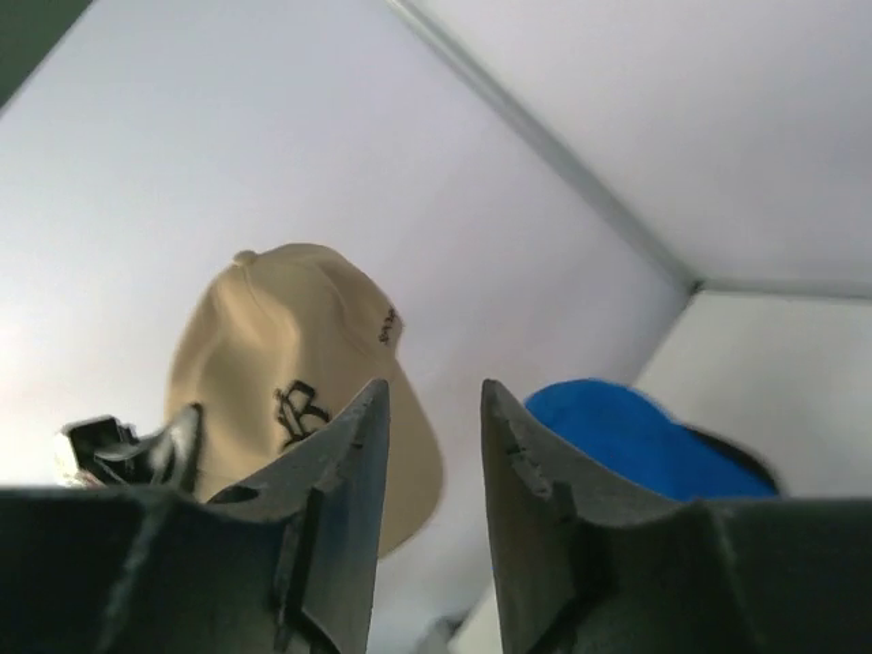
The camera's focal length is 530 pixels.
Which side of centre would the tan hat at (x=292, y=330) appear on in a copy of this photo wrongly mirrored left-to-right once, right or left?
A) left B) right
B) right
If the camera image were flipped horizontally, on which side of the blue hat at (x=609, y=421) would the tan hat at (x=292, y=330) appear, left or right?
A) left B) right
B) right
